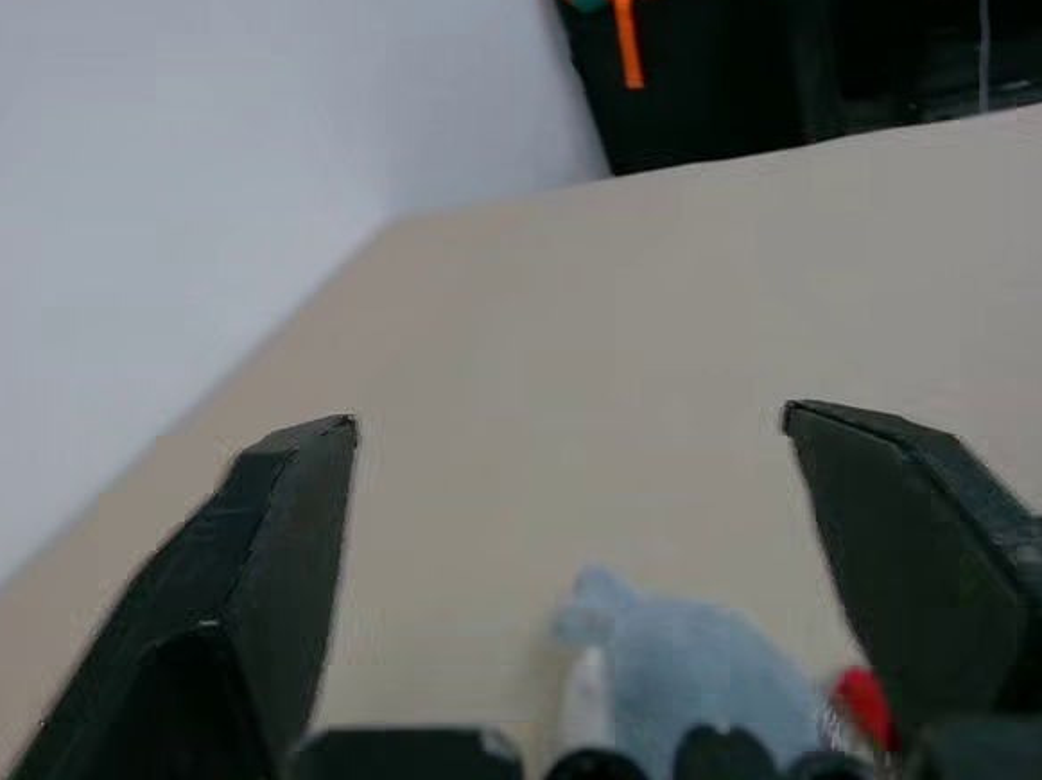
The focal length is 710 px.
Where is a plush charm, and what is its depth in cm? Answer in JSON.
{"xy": [666, 667], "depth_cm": 18.3}
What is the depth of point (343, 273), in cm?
70.5
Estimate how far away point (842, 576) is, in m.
0.092
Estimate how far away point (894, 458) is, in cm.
7.8
